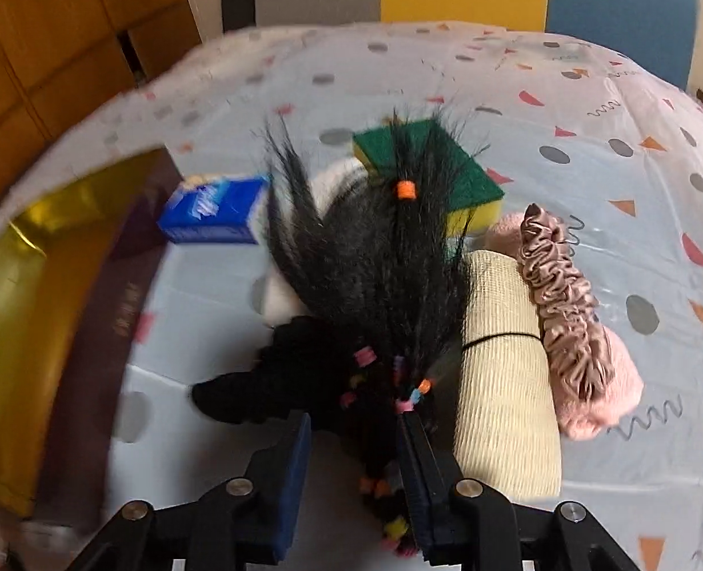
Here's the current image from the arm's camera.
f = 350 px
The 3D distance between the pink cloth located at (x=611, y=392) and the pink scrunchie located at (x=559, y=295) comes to 53 millimetres.
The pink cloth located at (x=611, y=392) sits 122 millimetres from the camera.
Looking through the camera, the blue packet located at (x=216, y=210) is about 217 millimetres away.
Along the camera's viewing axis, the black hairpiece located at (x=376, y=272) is 130 millimetres out.
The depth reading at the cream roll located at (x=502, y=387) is 117 millimetres.
